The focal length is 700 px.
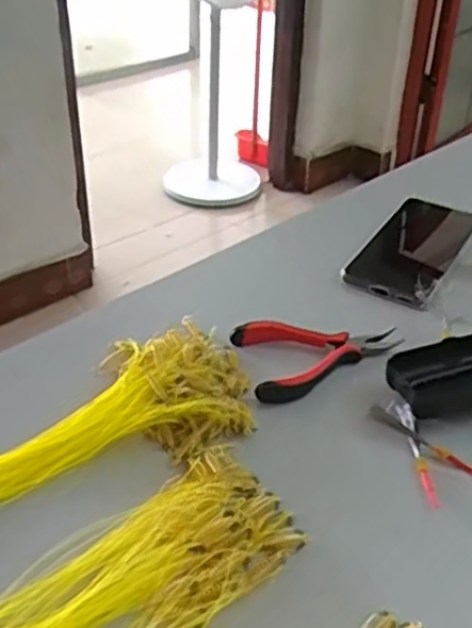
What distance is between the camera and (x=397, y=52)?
1.932m

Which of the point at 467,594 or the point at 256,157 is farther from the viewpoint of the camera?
the point at 256,157

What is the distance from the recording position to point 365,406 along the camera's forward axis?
0.446 meters

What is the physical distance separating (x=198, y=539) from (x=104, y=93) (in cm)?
221.2

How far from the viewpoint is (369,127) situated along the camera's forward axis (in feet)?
6.725

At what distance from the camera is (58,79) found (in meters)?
1.274

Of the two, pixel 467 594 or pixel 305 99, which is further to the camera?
pixel 305 99

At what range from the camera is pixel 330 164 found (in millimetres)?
2101

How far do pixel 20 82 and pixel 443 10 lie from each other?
4.174 ft

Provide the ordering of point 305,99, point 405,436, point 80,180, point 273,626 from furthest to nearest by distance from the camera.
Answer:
point 305,99 > point 80,180 > point 405,436 > point 273,626

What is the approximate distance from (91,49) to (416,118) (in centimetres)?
106.2

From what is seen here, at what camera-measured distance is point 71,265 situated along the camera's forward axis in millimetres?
1637

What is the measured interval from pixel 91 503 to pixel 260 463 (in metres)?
0.098

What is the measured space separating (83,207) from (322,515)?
119.3cm

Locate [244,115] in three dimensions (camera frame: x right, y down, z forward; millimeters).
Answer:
(25, -575, 2015)

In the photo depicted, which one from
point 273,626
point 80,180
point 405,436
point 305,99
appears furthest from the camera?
point 305,99

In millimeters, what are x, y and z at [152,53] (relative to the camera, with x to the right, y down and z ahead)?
(-289, -908, 2439)

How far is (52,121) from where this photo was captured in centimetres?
125.3

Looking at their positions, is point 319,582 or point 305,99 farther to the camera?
point 305,99

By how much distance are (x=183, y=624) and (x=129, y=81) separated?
228.9 cm

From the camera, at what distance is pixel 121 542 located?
1.184 feet

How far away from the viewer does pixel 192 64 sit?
2.579 meters

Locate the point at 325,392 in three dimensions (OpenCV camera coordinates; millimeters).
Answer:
(59, 52, 460)
